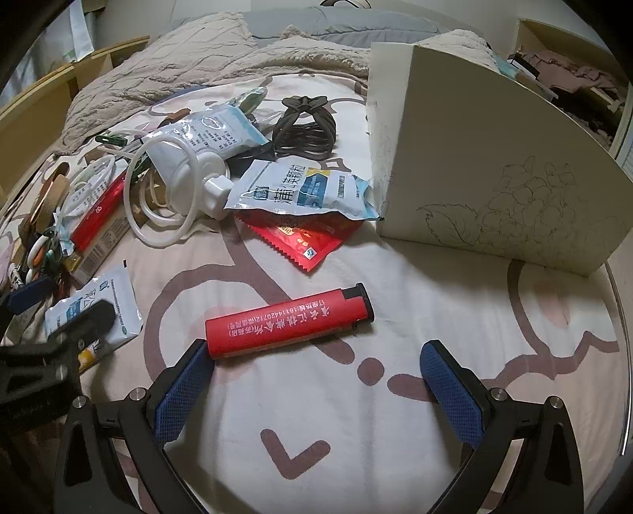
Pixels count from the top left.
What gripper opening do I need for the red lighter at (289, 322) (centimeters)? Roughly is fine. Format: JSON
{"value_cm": 2}
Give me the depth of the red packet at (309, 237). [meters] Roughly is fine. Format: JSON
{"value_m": 0.14}
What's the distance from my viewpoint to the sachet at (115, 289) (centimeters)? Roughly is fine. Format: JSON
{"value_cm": 13}
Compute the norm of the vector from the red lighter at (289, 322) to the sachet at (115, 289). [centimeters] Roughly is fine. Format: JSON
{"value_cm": 13}
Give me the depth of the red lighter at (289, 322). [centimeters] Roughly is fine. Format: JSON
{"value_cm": 11}
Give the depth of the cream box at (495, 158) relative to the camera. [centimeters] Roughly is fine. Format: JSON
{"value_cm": 9}
